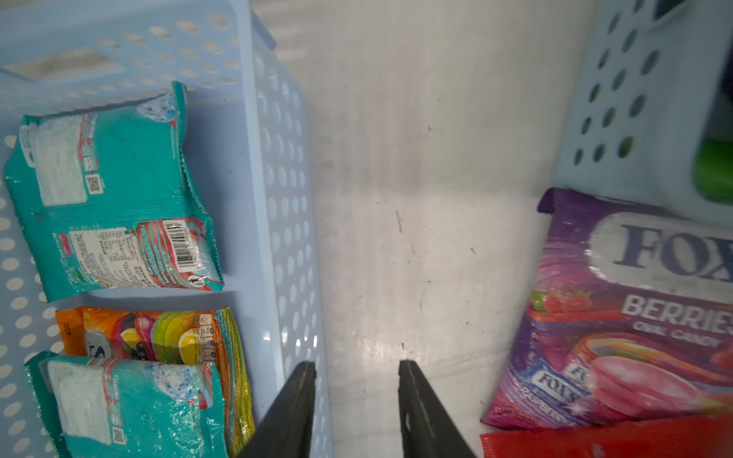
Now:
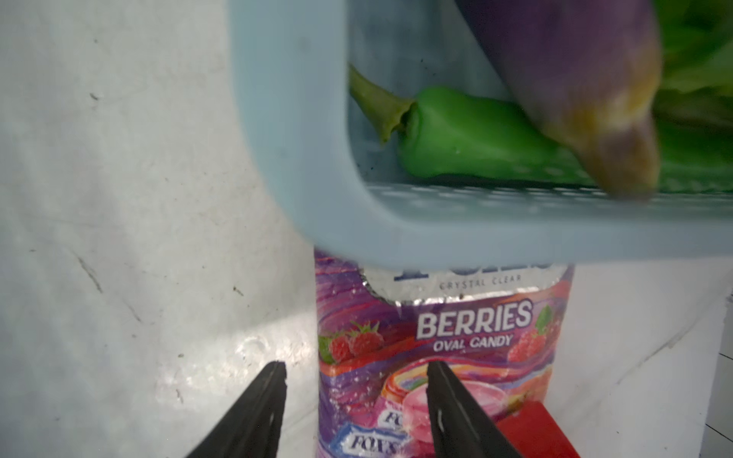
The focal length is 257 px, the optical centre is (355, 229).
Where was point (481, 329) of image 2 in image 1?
[687, 323]
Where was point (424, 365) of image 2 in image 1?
[619, 339]
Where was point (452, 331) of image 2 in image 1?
[657, 317]
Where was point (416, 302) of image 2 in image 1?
[628, 284]
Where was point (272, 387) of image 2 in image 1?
on the gripper
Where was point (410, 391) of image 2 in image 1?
[600, 356]
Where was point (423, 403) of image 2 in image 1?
[608, 371]
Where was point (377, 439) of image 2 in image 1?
[561, 384]
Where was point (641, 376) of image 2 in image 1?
out of view
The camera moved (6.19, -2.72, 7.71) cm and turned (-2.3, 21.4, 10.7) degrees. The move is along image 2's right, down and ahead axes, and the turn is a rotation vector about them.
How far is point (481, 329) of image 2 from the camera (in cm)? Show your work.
Match in image 1: (687, 323)
Lens distortion: small
Corrected for the turn = (687, 323) rotated by (2.3, -21.4, -10.7) degrees = (514, 249)
Shift in y = 249 - 329 = -80 px
Pixels from centre = 249 - 229 = 20 px
Depth = (focal length * move down - pixels from centre * move ahead) / shift = (257 * (-2.72) - 20 * 7.71) / (-80) = (-699.04 - 154.2) / (-80) = -853.24 / (-80) = 10.7 cm
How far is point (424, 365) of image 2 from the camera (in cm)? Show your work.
Match in image 1: (619, 339)
Lens distortion: small, but non-square pixels can throw off triangulation
Depth by eye ≈ 10.9 cm
